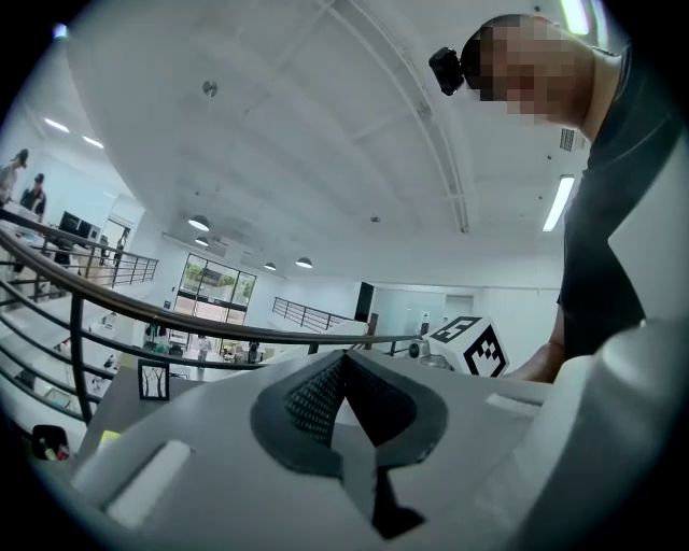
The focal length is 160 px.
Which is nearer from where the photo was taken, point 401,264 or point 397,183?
point 397,183

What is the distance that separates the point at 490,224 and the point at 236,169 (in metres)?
5.565

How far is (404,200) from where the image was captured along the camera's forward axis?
305.9 cm

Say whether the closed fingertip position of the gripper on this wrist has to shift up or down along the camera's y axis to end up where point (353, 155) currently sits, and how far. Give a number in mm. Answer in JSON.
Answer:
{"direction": "up", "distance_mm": 1955}

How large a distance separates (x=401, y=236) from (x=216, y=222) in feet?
21.191

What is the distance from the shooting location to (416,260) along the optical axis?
3.811m

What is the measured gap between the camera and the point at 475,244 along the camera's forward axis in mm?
2956

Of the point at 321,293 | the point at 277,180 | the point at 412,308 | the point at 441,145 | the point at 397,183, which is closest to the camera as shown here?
the point at 441,145

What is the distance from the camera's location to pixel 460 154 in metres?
1.527

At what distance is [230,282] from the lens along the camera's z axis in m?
6.132

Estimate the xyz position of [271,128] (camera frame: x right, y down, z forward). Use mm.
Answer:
(-1151, -2281, 1941)

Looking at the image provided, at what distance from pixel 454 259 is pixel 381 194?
2155 millimetres

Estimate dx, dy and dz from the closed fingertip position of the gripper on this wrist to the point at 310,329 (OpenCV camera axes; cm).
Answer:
(-121.9, 201.7, 543.9)

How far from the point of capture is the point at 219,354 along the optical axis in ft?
17.554

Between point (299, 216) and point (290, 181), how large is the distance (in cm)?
140.0

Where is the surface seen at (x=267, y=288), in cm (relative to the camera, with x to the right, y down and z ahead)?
(-338.7, 74.5, 673.3)

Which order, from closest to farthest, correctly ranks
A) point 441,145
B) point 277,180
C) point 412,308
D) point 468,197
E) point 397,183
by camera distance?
point 441,145, point 468,197, point 397,183, point 277,180, point 412,308

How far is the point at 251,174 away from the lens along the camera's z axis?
3.007 m

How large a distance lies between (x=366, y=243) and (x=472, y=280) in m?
3.018

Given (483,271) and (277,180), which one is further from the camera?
(277,180)

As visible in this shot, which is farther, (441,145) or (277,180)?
(277,180)

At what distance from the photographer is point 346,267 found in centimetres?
520.6

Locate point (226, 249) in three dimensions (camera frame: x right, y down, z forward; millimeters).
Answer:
(-4482, -876, 5359)

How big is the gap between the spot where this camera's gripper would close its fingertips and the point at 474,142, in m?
2.735

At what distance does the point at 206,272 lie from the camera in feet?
18.199

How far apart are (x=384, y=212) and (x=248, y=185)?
3394 millimetres

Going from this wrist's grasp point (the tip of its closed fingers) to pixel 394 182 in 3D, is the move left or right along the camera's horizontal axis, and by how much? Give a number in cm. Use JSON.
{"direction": "right", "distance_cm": 90.1}
